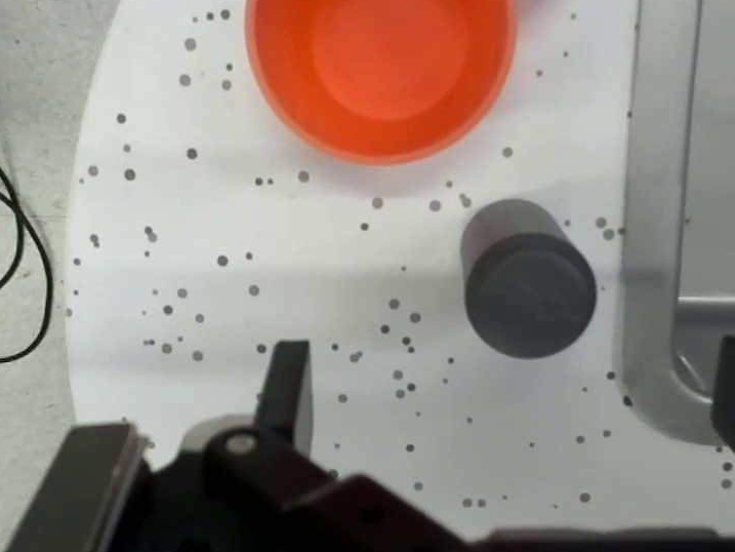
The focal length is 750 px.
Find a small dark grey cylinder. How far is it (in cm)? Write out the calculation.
Position in the image: (529, 278)
Endpoints: (464, 283), (592, 272)
Apparent size = √((592 - 464)² + (283 - 272)²) = 128 px
Physical size ≈ 2.6 cm
Depth = focal length × physical size / apparent size = 750 × 2.6 / 128 = 15.2 cm
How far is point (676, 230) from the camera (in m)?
0.202
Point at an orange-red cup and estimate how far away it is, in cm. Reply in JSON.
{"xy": [378, 11], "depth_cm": 19.6}
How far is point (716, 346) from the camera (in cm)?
23.7
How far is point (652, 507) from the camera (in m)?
0.222
